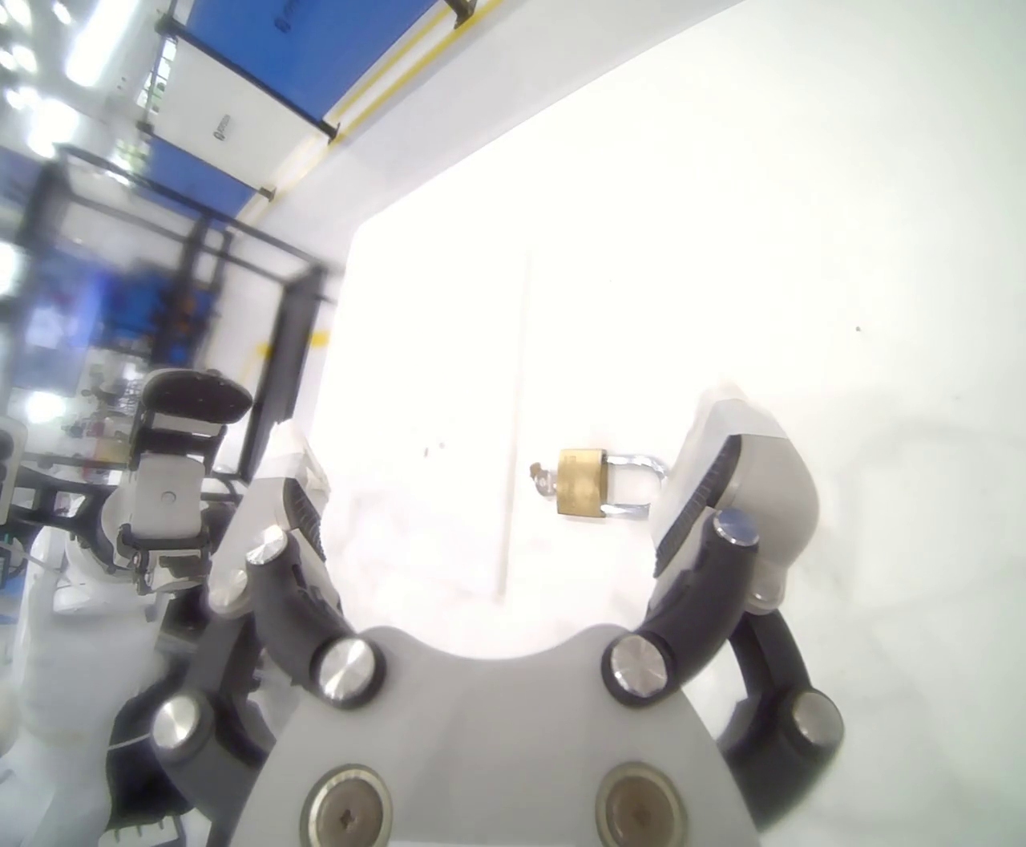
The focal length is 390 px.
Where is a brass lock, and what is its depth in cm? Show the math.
Pixel: (579, 484)
Edge pixels: (599, 449), (599, 517)
Apparent size = 517 - 449 = 68 px
Real size ≈ 4.4 cm
Distance = focal length · real size / apparent size = 390 · 4.4 / 68 = 25.2 cm
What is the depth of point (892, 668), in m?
0.15
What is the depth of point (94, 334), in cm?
282.9
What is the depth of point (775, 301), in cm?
20.9
